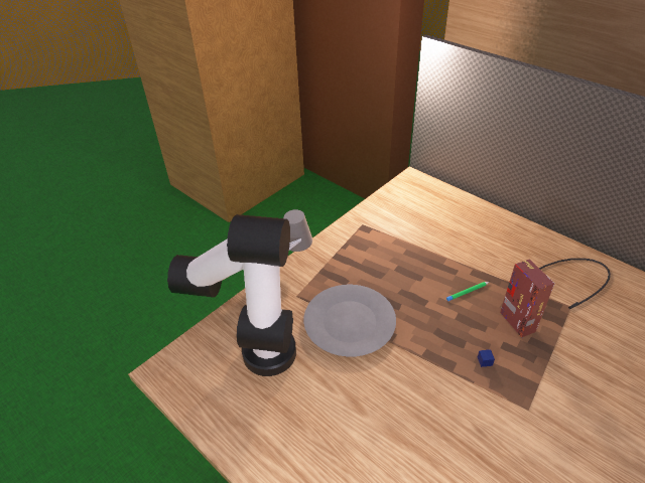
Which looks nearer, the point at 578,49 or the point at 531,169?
the point at 531,169

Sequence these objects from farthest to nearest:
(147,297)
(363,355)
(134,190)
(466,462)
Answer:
(134,190) → (147,297) → (363,355) → (466,462)

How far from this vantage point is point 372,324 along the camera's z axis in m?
1.285

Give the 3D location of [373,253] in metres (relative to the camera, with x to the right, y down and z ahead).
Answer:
(0.143, 0.033, 1.477)

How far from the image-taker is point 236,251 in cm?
101.7

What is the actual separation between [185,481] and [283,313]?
2.805ft

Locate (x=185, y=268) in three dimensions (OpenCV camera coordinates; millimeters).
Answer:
(-325, 64, 1252)

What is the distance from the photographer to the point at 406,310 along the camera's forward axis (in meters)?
1.320

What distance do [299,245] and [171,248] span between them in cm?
125.9

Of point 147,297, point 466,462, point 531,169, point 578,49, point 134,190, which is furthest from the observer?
point 134,190

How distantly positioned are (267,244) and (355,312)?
40.3 cm

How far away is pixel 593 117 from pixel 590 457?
2.596ft

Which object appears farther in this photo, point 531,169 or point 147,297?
point 147,297

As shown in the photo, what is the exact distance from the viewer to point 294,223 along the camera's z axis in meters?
1.327

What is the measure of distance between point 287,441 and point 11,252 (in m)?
1.994

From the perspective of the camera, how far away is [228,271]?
1.128 metres

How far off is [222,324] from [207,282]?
0.149 metres

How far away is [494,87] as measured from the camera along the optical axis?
1.438 meters

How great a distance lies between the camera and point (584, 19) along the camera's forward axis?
166.8 cm

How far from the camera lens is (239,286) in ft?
7.408

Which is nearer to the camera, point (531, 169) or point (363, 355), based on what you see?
point (363, 355)

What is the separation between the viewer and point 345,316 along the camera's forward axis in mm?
1306

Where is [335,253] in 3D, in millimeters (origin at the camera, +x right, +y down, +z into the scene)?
(36, 33, 1484)
